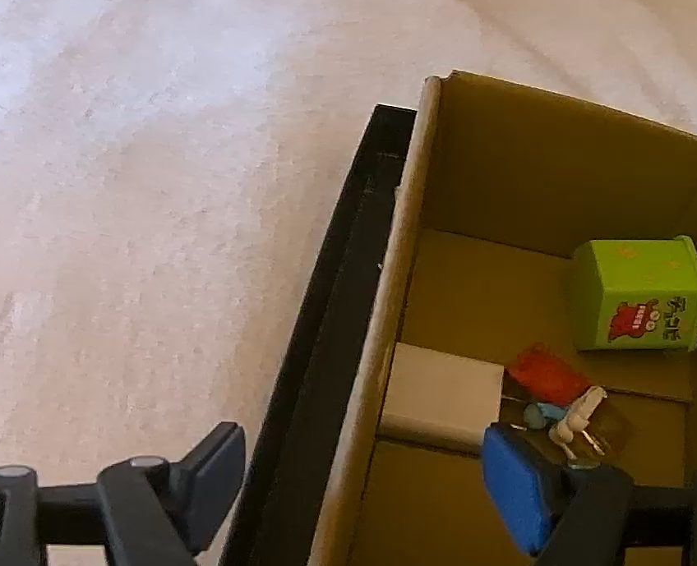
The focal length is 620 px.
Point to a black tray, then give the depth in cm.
(x=323, y=267), 27.6 cm
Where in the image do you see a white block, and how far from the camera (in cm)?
(x=443, y=393), 23.5 cm
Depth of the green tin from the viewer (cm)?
22.7 cm
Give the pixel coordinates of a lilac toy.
not found
